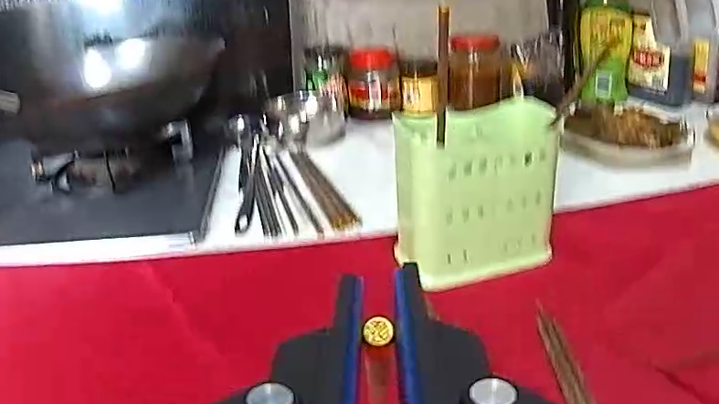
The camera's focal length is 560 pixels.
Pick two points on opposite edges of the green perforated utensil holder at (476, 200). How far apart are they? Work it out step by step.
True span ≈ 15.6 cm
Opposite edges: (476, 111), (478, 280)
Span in the image = √((478 - 476)² + (280 - 111)²) = 169 px
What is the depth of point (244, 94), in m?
0.94
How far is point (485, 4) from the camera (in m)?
0.95
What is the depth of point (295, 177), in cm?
72.8
